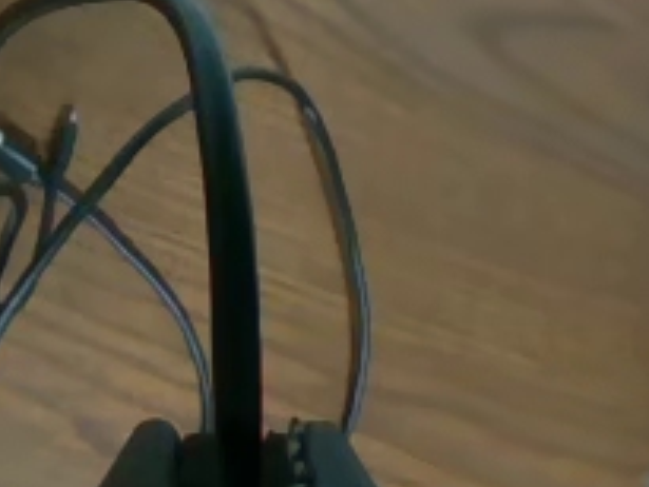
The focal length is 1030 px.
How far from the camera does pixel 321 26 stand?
483 millimetres

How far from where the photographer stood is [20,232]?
398 mm

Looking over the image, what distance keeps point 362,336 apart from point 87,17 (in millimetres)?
188

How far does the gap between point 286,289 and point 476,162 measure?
129mm

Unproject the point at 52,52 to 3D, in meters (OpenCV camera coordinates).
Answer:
(-0.112, -0.079, 0.410)

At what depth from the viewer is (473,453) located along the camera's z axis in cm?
50.8

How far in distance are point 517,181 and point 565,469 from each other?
0.145 m

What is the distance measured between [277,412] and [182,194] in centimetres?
10.3

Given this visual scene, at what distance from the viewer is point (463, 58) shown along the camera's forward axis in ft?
1.735

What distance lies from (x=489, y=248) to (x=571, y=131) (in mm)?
90

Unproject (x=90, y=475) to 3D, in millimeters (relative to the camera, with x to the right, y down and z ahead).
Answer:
(-92, 89, 407)

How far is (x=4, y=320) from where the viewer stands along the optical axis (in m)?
0.390

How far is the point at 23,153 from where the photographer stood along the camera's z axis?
398 millimetres

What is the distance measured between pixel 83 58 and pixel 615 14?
0.324 metres

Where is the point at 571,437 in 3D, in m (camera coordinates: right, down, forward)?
(0.122, 0.095, 0.542)

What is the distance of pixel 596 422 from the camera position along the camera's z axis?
0.553m

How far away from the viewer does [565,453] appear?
0.540 metres

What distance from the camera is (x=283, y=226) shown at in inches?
18.22
